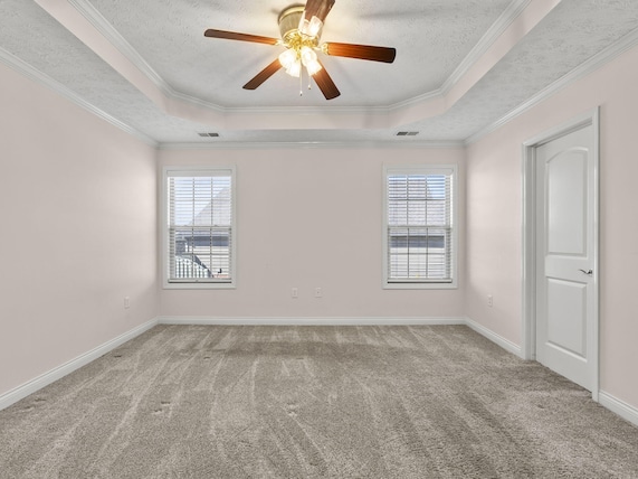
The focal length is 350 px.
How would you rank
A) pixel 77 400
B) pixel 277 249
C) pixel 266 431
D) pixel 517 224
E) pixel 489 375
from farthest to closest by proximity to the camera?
pixel 277 249 > pixel 517 224 > pixel 489 375 > pixel 77 400 > pixel 266 431

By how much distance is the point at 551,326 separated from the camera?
10.7 feet

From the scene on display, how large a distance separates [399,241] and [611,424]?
2.97m

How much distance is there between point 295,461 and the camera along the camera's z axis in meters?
1.85

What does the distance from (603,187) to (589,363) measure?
4.44ft

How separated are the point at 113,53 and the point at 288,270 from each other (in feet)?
10.2

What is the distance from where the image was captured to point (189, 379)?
9.46ft

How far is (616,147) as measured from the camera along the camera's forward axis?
8.06ft

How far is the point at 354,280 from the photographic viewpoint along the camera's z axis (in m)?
4.83

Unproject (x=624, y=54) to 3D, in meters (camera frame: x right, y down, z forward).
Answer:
(2.04, -1.24, 2.38)

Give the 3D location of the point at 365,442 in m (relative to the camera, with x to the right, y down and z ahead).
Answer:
(0.27, 1.18, 2.03)

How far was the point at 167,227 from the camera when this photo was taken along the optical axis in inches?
189

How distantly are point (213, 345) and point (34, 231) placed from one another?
2021mm

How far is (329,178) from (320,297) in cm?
165

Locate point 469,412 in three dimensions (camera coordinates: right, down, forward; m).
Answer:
(1.03, 1.18, 2.40)

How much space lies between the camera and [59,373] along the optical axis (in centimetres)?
290

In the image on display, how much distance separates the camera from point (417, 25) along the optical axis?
102 inches

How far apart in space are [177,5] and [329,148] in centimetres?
273

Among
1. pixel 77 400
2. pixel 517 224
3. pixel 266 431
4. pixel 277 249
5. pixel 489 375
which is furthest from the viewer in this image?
pixel 277 249

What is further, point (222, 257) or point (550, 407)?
point (222, 257)

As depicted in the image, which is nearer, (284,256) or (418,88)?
(418,88)

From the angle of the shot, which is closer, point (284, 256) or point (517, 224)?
point (517, 224)

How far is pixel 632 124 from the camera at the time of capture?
7.65 ft
